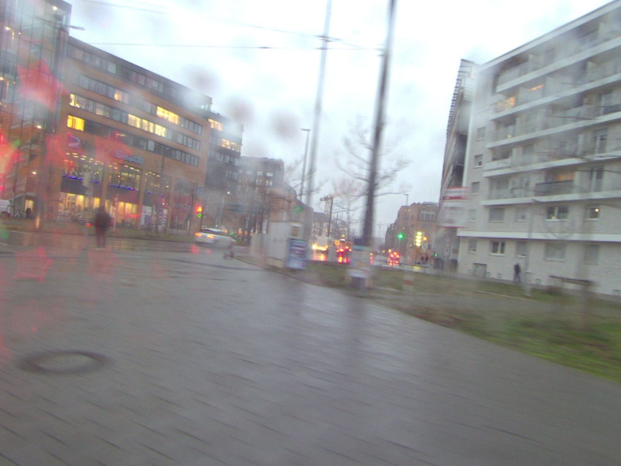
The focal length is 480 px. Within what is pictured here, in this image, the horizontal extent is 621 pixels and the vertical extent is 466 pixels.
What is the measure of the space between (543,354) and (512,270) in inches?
1544

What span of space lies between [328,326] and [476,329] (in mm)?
3211

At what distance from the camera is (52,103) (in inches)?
1190

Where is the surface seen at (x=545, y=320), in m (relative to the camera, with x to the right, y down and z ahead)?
(5.87, 2.09, 11.67)

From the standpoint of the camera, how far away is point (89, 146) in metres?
77.6

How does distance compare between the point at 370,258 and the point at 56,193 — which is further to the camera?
the point at 56,193

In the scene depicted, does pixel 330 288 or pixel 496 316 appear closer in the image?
pixel 496 316

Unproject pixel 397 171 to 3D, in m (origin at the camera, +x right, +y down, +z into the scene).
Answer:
(3.14, -2.13, 17.21)

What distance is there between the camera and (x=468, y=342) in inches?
293

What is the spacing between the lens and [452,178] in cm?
5679

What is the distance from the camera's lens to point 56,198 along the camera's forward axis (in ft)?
242

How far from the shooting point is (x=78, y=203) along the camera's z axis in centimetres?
7703

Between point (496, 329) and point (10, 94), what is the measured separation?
1217 cm

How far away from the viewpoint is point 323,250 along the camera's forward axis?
75.0 metres

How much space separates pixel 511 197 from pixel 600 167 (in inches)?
1451

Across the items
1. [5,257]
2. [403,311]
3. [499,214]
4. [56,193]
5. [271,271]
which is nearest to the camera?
[403,311]

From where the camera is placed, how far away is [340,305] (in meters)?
10.1

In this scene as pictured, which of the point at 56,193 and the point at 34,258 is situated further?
the point at 56,193

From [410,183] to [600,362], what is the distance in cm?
1083

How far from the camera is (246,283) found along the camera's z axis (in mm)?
12651

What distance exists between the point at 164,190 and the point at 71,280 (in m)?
30.7

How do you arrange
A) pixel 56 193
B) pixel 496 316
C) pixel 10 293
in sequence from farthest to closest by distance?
pixel 56 193 → pixel 496 316 → pixel 10 293

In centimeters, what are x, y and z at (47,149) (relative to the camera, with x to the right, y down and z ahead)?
(-1586, -482, 3014)
